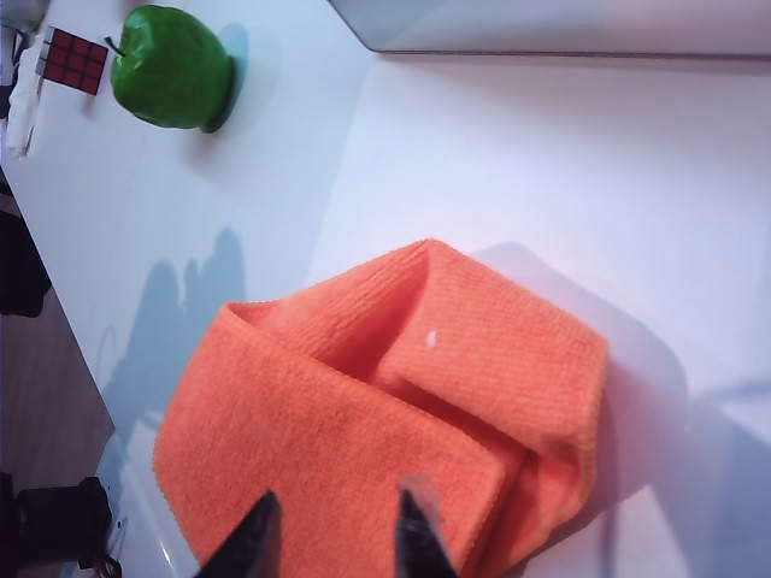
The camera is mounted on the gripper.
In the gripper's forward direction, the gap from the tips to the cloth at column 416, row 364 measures 7.1 cm.
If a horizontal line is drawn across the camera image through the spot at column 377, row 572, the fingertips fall above it.
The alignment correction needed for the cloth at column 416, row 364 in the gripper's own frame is 1.5 cm right and 2.8 cm down.
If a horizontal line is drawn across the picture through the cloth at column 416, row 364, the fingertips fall below it.
